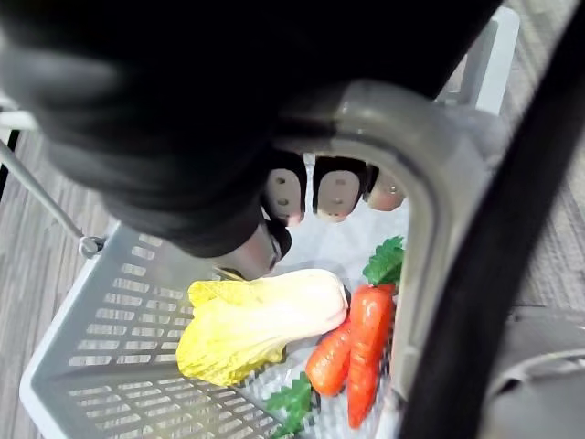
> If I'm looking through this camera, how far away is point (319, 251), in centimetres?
34.6 cm.
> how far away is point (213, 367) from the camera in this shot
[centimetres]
30.2 cm.
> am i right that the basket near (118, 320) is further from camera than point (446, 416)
Yes.
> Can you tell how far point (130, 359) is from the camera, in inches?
11.9 in.
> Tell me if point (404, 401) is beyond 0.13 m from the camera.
No.
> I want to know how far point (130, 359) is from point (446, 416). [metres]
0.333 m.
